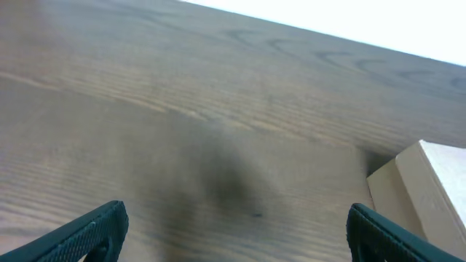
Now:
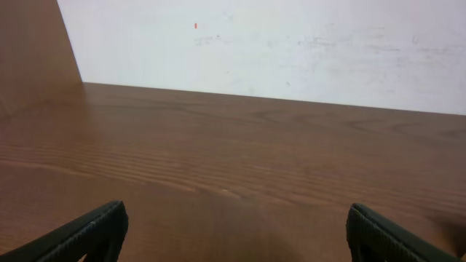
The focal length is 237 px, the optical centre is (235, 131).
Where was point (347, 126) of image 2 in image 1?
[316, 56]
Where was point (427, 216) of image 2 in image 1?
[357, 145]
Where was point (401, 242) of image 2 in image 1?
on the gripper
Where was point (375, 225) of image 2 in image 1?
on the gripper
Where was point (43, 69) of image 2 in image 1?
out of view
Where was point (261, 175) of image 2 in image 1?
[227, 100]
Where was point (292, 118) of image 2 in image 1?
[265, 42]
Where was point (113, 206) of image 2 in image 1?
on the gripper
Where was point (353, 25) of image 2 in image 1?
out of view
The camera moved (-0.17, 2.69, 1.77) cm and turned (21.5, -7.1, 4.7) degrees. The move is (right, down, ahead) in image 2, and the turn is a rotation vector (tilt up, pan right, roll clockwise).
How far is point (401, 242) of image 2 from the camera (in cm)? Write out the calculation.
Match in image 1: it moves with the camera, so can't triangulate
Estimated depth ≈ 6.5 cm
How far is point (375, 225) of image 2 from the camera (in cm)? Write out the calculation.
Match in image 1: it moves with the camera, so can't triangulate
Estimated depth ≈ 7.6 cm
